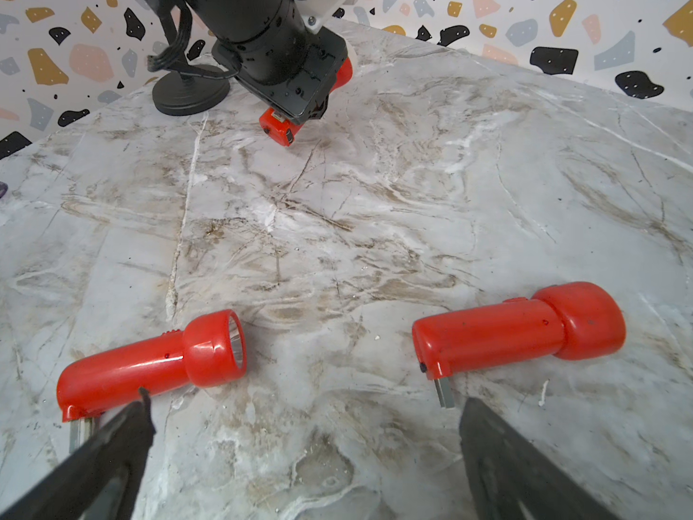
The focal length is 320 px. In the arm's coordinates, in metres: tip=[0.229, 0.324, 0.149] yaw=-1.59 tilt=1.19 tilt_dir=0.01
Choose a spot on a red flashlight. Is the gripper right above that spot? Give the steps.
Red flashlight: pixel (568, 323)
Where the gripper would land: (326, 477)
Error right in the picture ≈ 0.156 m
Error up in the picture ≈ 0.068 m
Picture right, in the arm's axes = (cos(yaw), sin(yaw)) = (cos(-1.59), sin(-1.59)) = (-0.019, -1.000)
Picture up, in the arm's axes = (-sin(yaw), cos(yaw)) = (1.000, -0.019)
Move = error right · picture right + error up · picture up = 0.156 · (-0.019, -1.000) + 0.068 · (1.000, -0.019) = (0.065, -0.157) m
Target = tip + move = (0.229, 0.324) + (0.065, -0.157) = (0.294, 0.167) m
Length of the move = √(0.065² + (-0.157)²) = 0.170 m
Lined up (within 0.02 m)? 0.170 ≥ 0.02, so no
